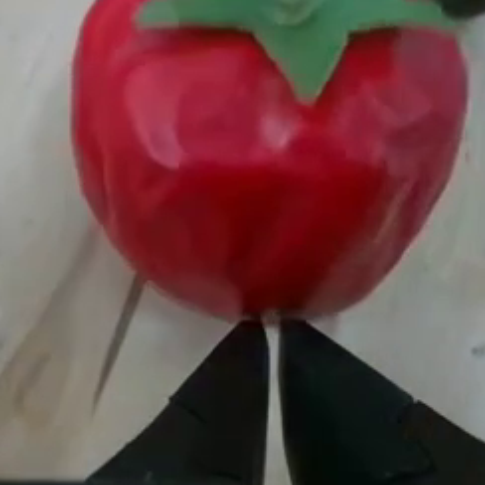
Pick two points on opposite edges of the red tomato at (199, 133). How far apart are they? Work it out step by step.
Actual span ~ 5.9 cm
Opposite edges: (72, 95), (433, 204)
Apparent span = sqrt((433 - 72)**2 + (204 - 95)**2) = 377 px
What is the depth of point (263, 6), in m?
0.09
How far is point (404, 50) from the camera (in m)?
0.09
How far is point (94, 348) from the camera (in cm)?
13.2
